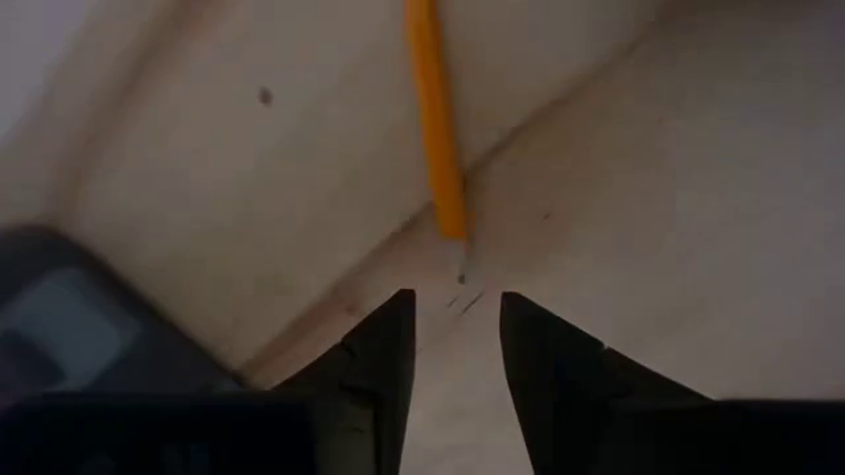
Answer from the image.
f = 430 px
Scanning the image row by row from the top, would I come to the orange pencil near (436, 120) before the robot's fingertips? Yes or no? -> yes
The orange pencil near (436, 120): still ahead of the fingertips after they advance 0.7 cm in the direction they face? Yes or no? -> yes
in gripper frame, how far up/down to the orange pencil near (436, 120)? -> up 4.7 cm
